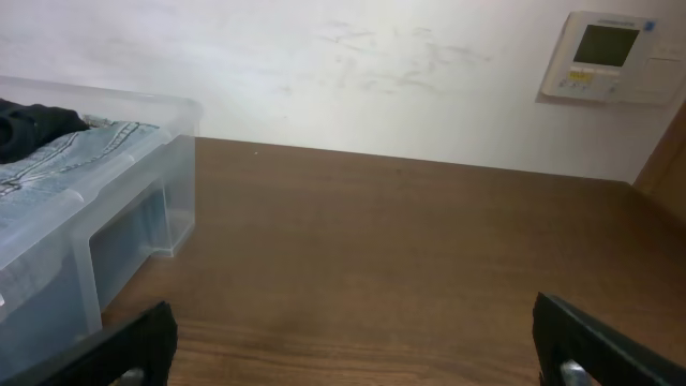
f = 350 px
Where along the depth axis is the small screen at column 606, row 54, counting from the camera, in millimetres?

Roughly 530 millimeters from the viewpoint.

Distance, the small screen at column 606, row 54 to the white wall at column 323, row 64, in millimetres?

That's roughly 437 millimeters.

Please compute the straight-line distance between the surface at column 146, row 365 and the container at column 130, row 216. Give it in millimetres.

That's roughly 228 millimeters.

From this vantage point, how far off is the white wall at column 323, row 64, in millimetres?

About 559 millimeters from the camera.

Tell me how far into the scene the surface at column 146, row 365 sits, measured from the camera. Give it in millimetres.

The camera is 83 millimeters from the surface at column 146, row 365.

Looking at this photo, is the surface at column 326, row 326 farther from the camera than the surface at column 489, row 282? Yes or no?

No

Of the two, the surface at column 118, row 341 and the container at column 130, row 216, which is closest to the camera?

The closer one is the surface at column 118, row 341.

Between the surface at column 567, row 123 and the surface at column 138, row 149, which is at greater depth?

the surface at column 567, row 123

